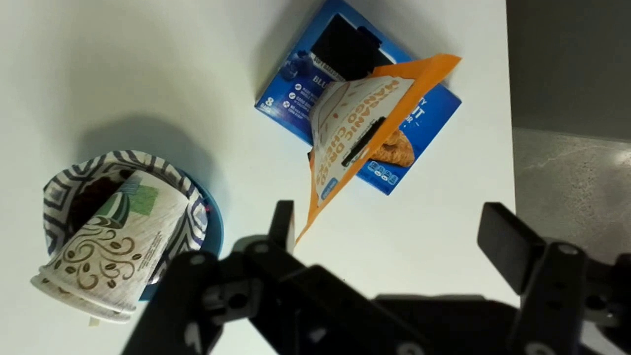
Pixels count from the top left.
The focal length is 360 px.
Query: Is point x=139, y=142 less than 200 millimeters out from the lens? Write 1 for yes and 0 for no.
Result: 0
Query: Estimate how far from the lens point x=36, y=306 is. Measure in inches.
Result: That's 18.6 inches.
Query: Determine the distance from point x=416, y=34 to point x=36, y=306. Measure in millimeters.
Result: Roughly 594 millimeters.
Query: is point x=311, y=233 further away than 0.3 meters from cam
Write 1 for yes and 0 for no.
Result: 1
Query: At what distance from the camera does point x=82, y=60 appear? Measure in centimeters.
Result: Maybe 38.4 centimeters.
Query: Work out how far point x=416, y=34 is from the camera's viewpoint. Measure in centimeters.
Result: 43.4 centimeters.
